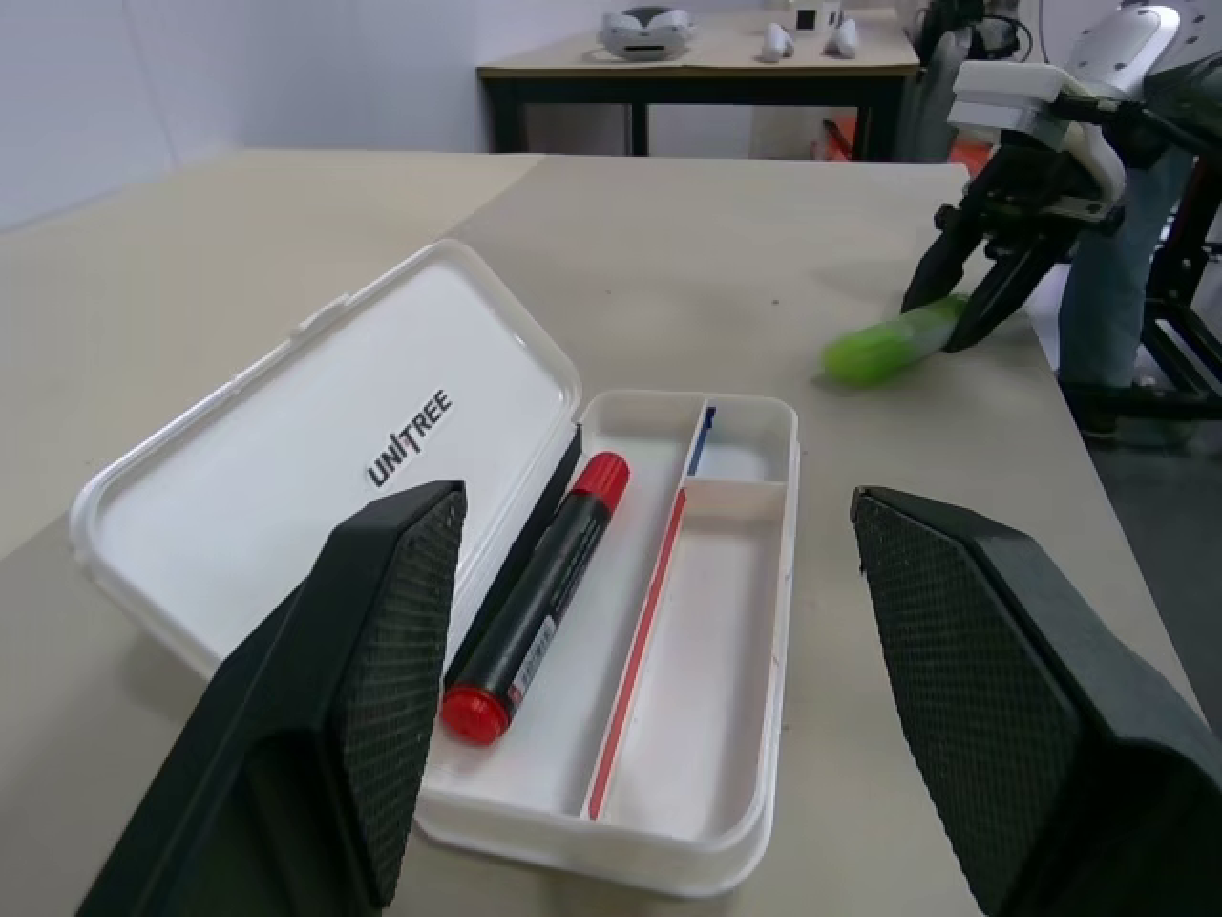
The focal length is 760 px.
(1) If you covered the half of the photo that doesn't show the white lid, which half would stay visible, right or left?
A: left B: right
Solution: A
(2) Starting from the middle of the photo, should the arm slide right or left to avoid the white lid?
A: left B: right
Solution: B
